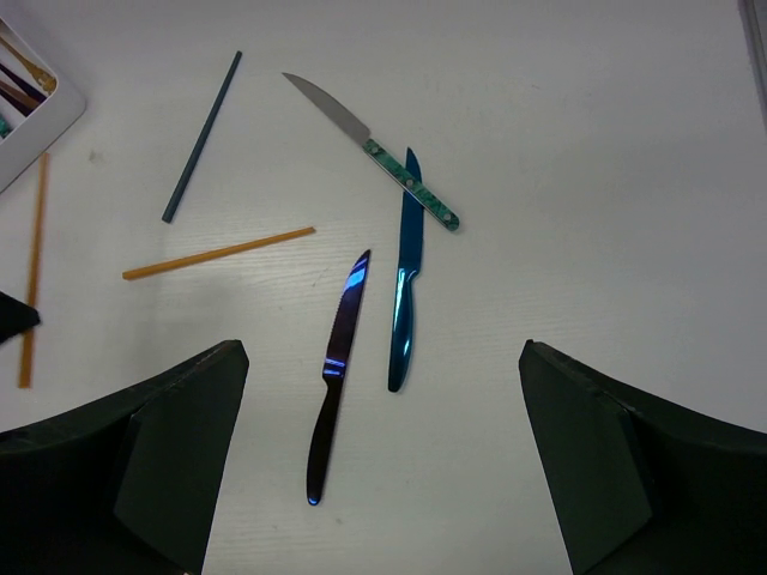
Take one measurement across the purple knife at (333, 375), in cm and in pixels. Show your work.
Actual span ≈ 20.4 cm
Opposite edges: (308, 502), (357, 258)
Span in pixels = sqrt((357 - 308)^2 + (502 - 258)^2) = 249 px
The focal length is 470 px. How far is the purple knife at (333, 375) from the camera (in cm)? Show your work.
Distance from the camera = focal length * actual span / span in pixels = 470 * 20.4 / 249 = 38.5 cm
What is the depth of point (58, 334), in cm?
44.2
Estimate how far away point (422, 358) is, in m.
0.39
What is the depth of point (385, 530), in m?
0.37
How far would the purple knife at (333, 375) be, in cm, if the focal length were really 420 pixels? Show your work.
Distance from the camera = focal length * actual span / span in pixels = 420 * 20.4 / 249 = 34.4 cm
